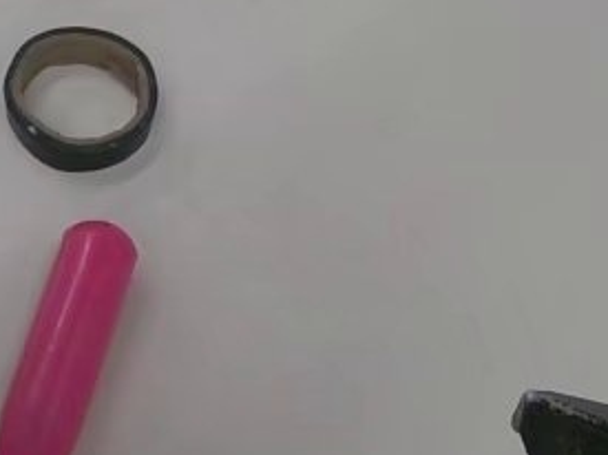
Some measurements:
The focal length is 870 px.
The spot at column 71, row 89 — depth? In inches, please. About 9.9 in.
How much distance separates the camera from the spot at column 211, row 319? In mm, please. About 235 mm.
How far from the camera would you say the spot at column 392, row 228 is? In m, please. About 0.261 m.
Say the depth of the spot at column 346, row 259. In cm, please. About 25.3 cm.
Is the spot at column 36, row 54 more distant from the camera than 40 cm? No.
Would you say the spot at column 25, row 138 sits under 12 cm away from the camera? No.
